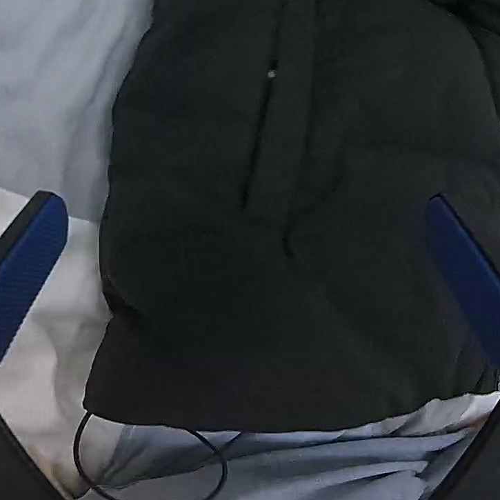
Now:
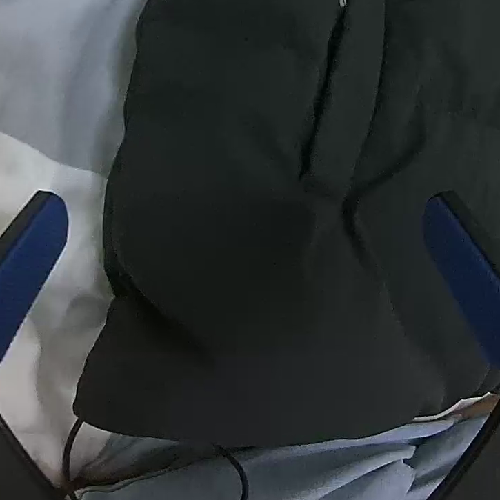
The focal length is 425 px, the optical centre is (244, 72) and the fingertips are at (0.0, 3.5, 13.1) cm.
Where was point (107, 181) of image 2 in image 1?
[100, 227]
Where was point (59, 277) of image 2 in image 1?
[70, 304]
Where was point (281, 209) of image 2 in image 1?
[227, 237]
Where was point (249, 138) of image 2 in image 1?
[197, 186]
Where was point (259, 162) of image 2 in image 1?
[207, 203]
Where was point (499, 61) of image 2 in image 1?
[424, 97]
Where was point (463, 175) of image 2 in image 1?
[392, 199]
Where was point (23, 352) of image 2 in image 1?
[43, 365]
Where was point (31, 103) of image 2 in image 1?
[40, 174]
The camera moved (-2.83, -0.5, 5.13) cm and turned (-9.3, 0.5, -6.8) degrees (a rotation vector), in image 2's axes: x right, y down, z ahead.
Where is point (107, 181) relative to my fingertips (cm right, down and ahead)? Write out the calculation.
Match in image 1: (100, 227)
Lens distortion: too large to triangulate
Estimated depth ~ 14.9 cm
Right of the camera ~ -5.1 cm
Down from the camera ~ 4.1 cm
Offset = (right, down, depth) - fingertips = (-5.1, 4.1, 14.9) - (0.0, 3.5, 13.1) = (-5.1, 0.6, 1.8) cm
Would the fingertips close on that exact spot? no
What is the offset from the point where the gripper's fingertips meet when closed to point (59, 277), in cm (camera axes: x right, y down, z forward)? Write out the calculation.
Match in image 1: (70, 304)
Lens distortion: too large to triangulate
Estimated depth ~ 13.9 cm
Right of the camera ~ -7.2 cm
Down from the camera ~ 8.0 cm
Offset = (right, down, depth) - fingertips = (-7.2, 8.0, 13.9) - (0.0, 3.5, 13.1) = (-7.2, 4.5, 0.8) cm
Would the fingertips close on that exact spot? no
